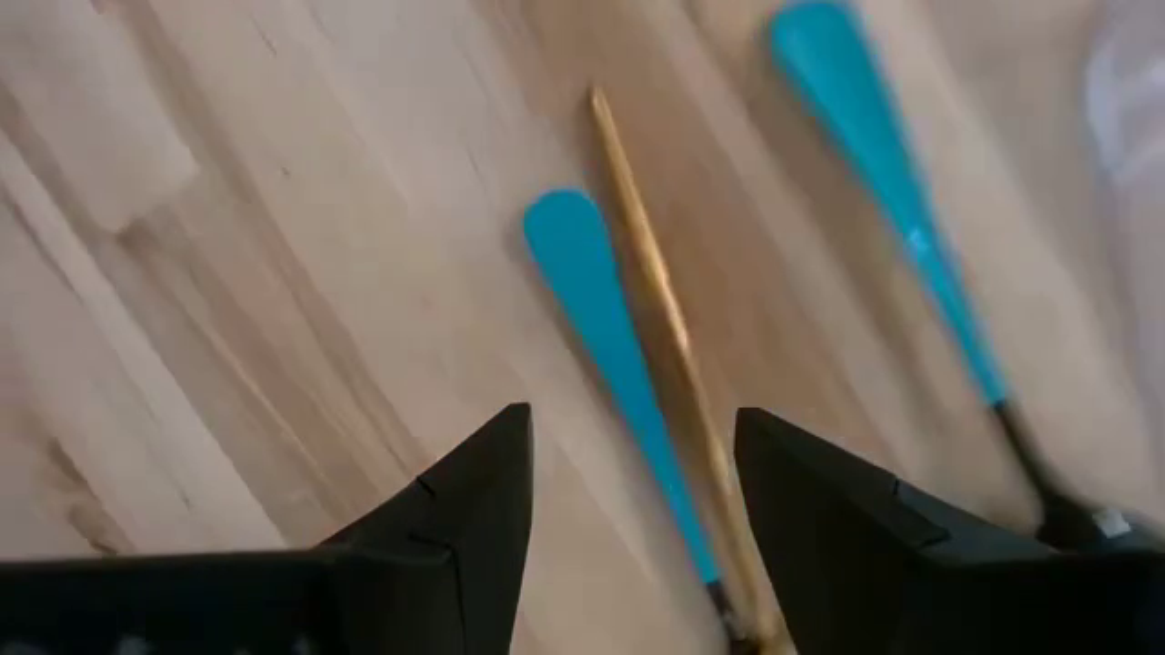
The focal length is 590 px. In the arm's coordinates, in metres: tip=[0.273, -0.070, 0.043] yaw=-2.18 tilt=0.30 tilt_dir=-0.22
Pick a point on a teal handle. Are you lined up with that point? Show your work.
Teal handle: at (823, 55)
Where the gripper would land: (655, 376)
Gap right in the picture ≈ 0.041 m
Gap up in the picture ≈ 0.084 m
Picture right, in the arm's axes = (cos(yaw), sin(yaw)) = (cos(-2.18), sin(-2.18)) = (-0.572, -0.820)
Picture up, in the arm's axes = (-sin(yaw), cos(yaw)) = (0.820, -0.572)
Move = gap right × picture right + gap up × picture up = 0.041 × (-0.572, -0.820) + 0.084 × (0.820, -0.572) = (0.045, -0.082) m
Goal = tip + move = (0.273, -0.070) + (0.045, -0.082) = (0.318, -0.152) m
Length of the move = √(0.045² + (-0.082)²) = 0.094 m
Lined up (within 0.02 m)? 0.094 ≥ 0.02, so no
